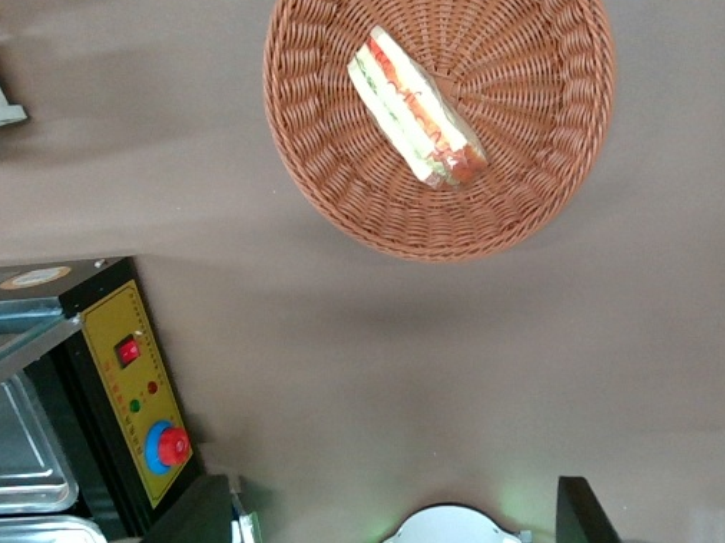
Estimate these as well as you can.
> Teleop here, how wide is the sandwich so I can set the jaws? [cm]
About 5.4 centimetres.
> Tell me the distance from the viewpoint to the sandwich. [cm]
About 43.0 centimetres.
